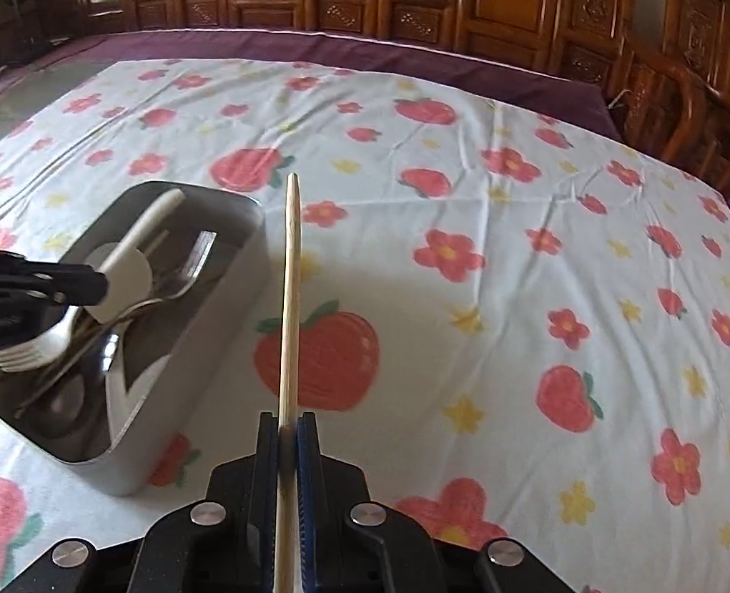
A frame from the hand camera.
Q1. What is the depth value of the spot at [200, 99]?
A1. 20.6 inches

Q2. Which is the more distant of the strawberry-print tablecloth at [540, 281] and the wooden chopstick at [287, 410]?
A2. the strawberry-print tablecloth

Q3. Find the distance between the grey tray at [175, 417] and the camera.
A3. 8.7 inches

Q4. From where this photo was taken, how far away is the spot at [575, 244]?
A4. 14.7 inches

